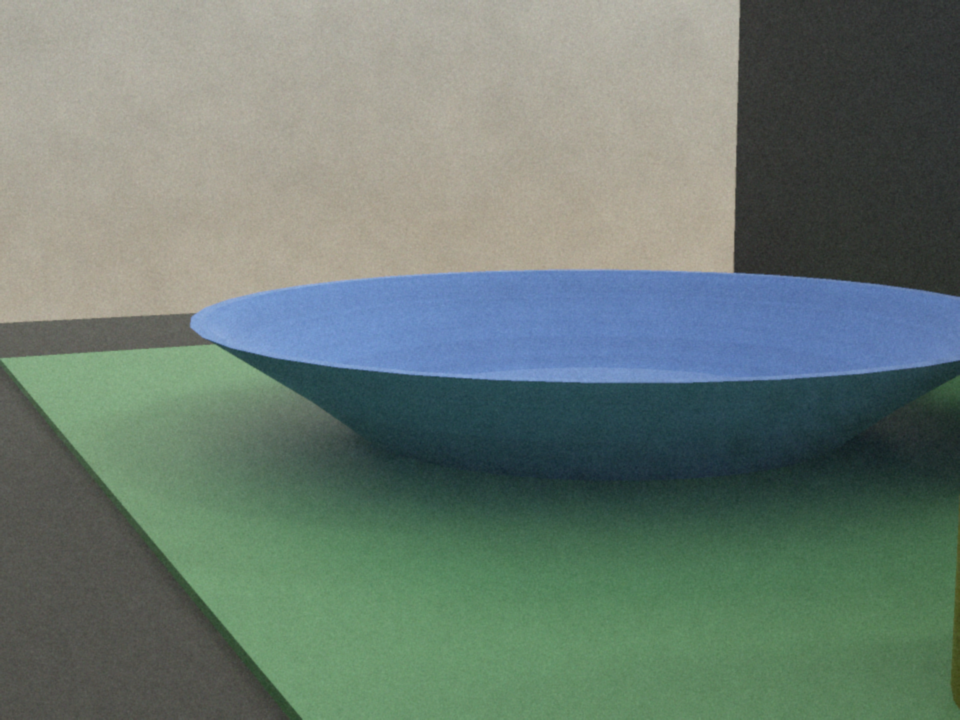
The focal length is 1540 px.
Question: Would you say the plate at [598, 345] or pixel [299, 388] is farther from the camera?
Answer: the plate at [598, 345]

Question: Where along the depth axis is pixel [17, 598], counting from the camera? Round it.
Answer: approx. 22 cm

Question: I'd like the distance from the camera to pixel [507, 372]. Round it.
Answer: approx. 38 cm

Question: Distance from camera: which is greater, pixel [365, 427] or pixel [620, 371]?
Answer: pixel [620, 371]

